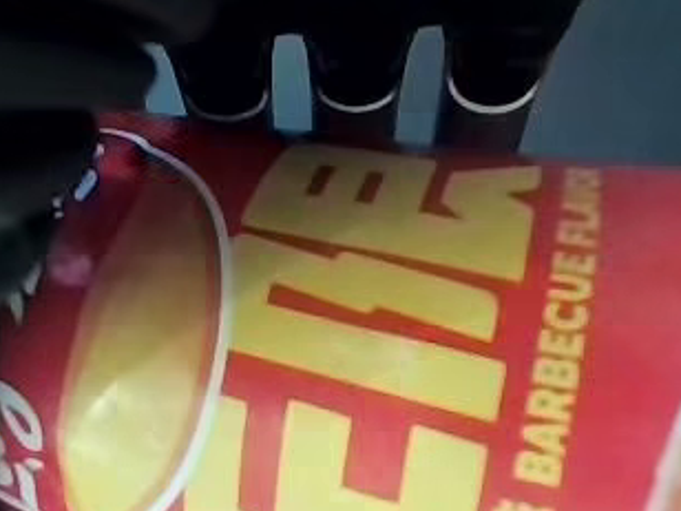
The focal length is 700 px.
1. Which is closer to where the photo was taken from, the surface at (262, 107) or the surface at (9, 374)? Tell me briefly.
It looks like the surface at (9, 374) is nearer.
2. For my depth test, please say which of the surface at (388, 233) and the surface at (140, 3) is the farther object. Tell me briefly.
The surface at (388, 233) is deeper.
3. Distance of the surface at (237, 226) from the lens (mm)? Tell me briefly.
Approximately 89mm.
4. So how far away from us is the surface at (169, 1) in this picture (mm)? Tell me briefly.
About 60mm.
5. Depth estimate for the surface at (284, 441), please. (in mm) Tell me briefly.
Maybe 77mm.
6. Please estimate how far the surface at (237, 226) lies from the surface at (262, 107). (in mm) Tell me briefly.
I get 44mm.
